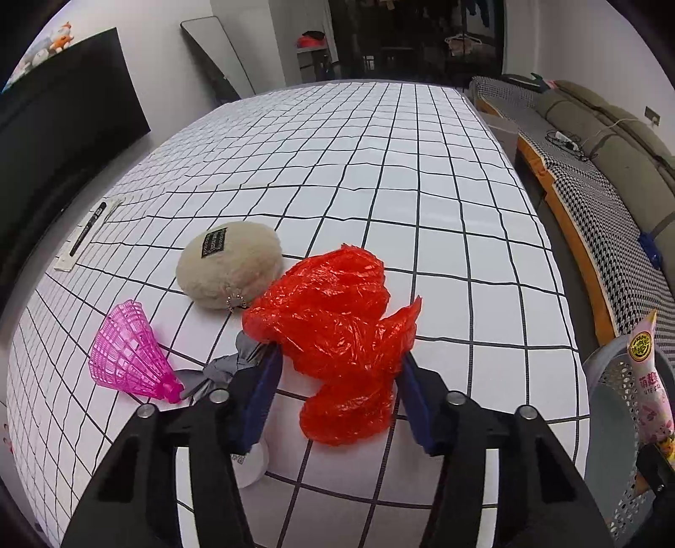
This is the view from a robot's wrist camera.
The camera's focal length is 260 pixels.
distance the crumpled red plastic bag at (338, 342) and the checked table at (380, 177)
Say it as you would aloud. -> Twenty centimetres
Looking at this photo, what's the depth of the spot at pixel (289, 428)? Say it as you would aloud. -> Twelve centimetres
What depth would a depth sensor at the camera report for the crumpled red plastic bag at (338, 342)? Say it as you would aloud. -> Ten centimetres
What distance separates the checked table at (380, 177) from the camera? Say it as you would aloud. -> Twenty-four centimetres
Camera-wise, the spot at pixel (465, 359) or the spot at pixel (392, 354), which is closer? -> The spot at pixel (392, 354)
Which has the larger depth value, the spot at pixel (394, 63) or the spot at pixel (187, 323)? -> The spot at pixel (394, 63)
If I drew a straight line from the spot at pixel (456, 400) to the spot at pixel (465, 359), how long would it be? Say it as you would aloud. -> Six centimetres
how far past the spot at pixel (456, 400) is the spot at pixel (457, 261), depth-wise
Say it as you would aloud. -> Ten centimetres
